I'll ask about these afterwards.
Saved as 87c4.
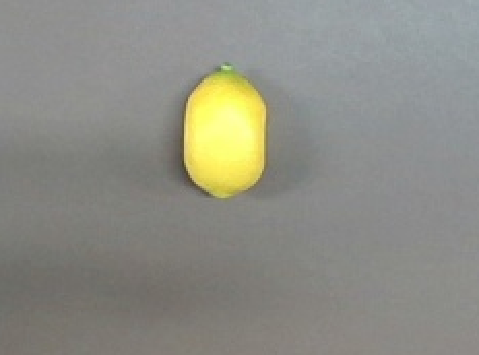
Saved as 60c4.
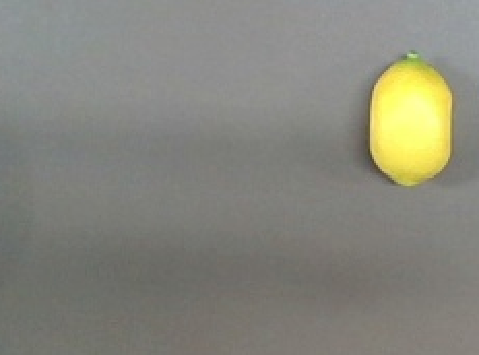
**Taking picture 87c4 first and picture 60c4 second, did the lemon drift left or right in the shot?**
Right

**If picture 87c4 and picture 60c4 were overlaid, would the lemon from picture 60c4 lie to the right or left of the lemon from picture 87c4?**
Right

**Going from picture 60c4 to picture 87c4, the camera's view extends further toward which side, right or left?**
Right

